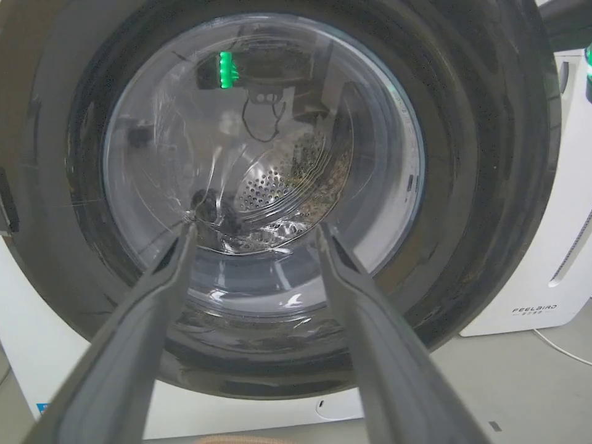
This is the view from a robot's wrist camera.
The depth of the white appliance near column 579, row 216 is 27 inches.
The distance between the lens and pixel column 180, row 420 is 18 inches.
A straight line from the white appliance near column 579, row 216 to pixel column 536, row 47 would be 25 inches long.
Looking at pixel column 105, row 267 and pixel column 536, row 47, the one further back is pixel column 105, row 267.
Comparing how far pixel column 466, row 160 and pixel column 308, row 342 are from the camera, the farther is pixel column 308, row 342.
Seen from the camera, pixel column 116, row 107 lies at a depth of 10 inches.
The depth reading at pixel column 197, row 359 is 14 inches.
